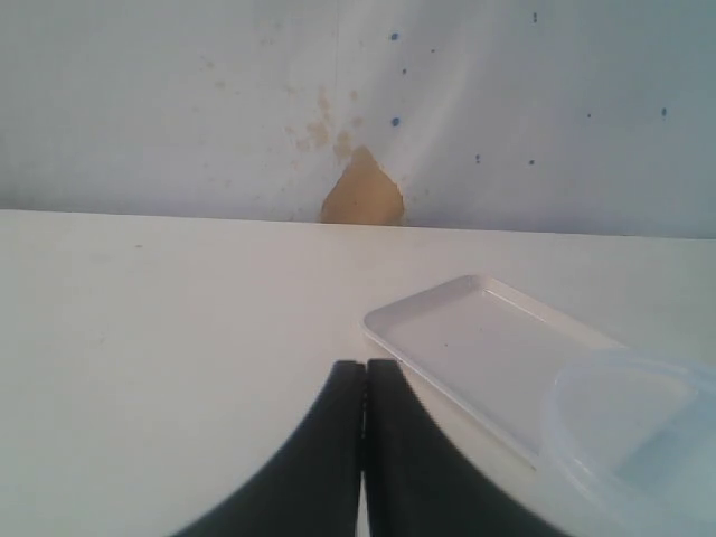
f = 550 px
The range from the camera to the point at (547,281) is 608mm.
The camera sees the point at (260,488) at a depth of 69mm.
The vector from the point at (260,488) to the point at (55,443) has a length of 374mm.
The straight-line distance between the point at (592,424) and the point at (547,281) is 231mm.
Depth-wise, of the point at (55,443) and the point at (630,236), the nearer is the point at (55,443).
